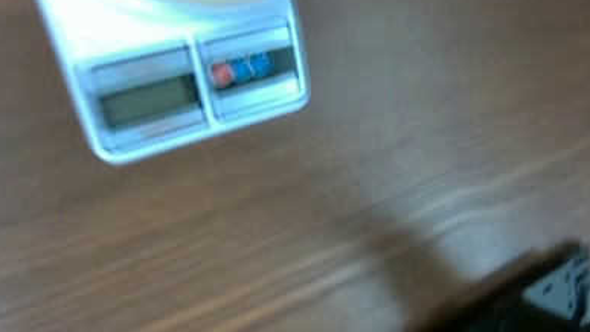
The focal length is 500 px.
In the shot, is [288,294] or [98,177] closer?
[98,177]

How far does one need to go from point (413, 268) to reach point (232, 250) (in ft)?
0.591

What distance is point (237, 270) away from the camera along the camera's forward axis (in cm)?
37.3

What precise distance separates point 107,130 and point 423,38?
0.268 meters

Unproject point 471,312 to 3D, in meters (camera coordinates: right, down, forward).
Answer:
(0.177, 0.147, 0.481)

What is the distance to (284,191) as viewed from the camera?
1.258 feet

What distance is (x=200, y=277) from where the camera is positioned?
0.361 m

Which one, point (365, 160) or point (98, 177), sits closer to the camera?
point (98, 177)

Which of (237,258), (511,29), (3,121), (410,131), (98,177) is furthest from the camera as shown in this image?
(511,29)

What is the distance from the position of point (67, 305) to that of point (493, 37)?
0.419m

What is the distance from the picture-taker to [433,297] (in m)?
0.469

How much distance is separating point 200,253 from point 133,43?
15.1 cm

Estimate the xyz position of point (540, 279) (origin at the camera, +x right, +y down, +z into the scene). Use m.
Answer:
(0.255, 0.118, 0.498)

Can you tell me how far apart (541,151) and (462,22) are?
173mm

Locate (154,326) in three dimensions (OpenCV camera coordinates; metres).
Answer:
(-0.100, 0.115, 0.350)

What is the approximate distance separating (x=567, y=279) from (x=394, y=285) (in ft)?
0.709

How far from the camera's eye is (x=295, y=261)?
1.296ft

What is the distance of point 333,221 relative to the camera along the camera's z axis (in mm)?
407

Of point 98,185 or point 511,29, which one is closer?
point 98,185

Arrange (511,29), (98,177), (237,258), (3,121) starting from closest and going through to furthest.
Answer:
(3,121) → (98,177) → (237,258) → (511,29)

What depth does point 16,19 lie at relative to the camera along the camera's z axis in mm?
294

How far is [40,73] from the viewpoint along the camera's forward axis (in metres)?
0.302

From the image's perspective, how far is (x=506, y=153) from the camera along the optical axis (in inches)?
19.23
